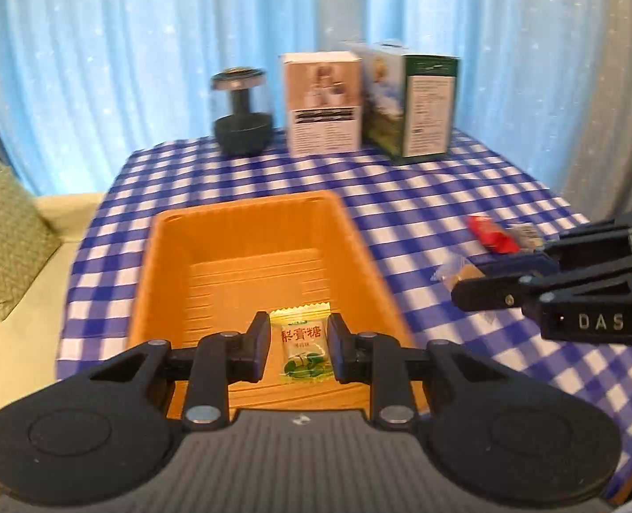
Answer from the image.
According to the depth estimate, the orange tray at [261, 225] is 37.9 cm from the camera.
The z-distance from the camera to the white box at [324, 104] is 54.7 cm.
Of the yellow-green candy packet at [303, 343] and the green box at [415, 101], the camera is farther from the green box.
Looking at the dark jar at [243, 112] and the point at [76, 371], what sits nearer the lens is the point at [76, 371].
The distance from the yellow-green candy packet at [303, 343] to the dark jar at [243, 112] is 55.5 cm.
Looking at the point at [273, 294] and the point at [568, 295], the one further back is the point at [273, 294].
